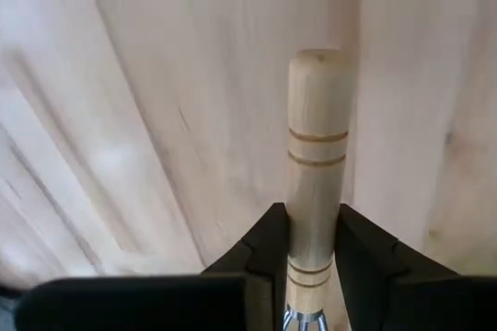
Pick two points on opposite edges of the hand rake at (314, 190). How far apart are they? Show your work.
Physical size ≈ 1.6 cm
Endpoints: (287, 189), (341, 191)
Size in pixels = √((341 - 287)² + (191 - 189)²) = 54 px
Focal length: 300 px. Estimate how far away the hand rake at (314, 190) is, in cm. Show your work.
Depth = focal length × physical size / size in pixels = 300 × 1.6 / 54 = 8.9 cm
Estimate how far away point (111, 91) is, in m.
0.188
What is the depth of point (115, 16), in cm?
15.8
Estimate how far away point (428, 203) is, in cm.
18.6
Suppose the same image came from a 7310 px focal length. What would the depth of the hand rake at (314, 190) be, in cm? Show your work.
Depth = focal length × physical size / size in pixels = 7310 × 1.6 / 54 = 216.6 cm
